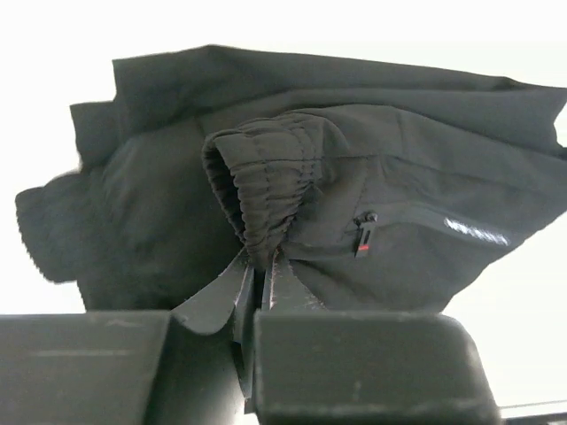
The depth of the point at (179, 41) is 14.3 cm.
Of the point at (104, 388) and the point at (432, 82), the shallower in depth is the point at (104, 388).
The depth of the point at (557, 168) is 18.1 cm.
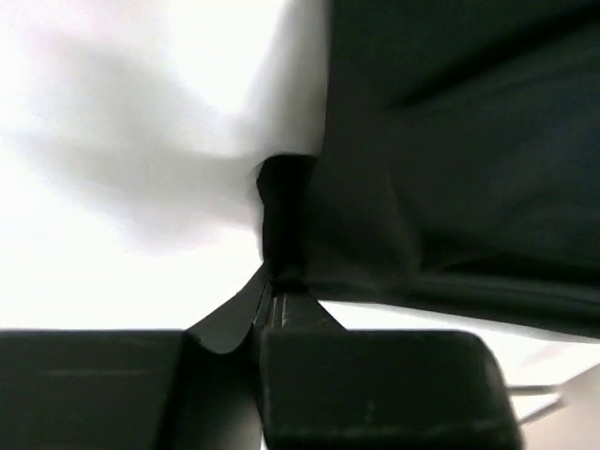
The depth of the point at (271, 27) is 13.9 cm.
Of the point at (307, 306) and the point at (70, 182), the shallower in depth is the point at (307, 306).
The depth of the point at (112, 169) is 16.5 cm.
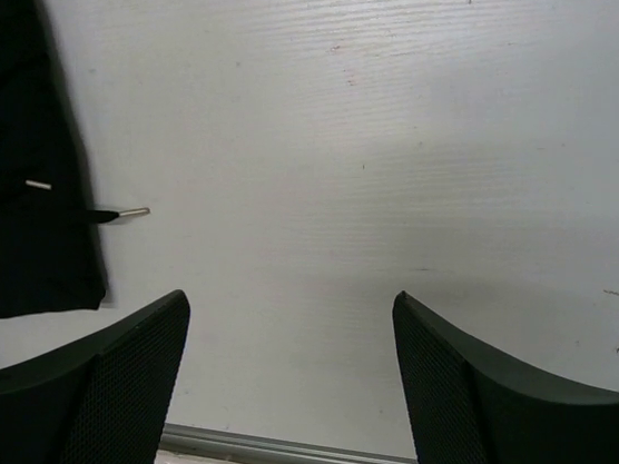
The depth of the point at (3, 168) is 33.6 cm.
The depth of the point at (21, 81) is 31.8 cm.
